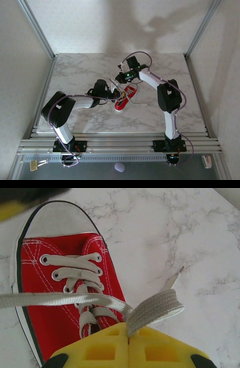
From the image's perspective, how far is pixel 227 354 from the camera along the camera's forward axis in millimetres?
233

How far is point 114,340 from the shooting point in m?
0.075

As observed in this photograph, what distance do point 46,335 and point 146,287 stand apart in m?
0.133

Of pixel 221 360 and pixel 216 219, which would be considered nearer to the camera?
pixel 221 360

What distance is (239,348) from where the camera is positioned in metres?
0.245

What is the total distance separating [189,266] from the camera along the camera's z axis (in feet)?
0.948

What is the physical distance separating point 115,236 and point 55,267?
0.119 m

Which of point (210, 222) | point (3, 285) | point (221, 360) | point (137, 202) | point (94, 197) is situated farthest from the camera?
point (210, 222)

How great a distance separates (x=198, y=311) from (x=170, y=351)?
0.200 m

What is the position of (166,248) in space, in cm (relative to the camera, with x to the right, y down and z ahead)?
(7.0, -4.4, 28.8)

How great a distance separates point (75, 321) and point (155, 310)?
8.7 centimetres

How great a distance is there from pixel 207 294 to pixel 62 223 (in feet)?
0.713

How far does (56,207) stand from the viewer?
17.9cm

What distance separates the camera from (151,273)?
25.0cm

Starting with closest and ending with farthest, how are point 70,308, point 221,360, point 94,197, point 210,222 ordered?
point 70,308
point 221,360
point 94,197
point 210,222

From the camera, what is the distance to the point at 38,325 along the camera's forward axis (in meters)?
0.138

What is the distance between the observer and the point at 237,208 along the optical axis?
1.797ft

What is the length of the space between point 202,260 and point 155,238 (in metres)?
0.089

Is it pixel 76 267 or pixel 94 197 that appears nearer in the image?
pixel 76 267

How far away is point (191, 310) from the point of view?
0.804ft

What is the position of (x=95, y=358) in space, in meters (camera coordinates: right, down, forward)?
(-0.009, 0.031, 0.075)

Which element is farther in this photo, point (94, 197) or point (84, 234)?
point (94, 197)

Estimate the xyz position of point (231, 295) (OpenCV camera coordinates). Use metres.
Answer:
(0.175, 0.028, 0.294)
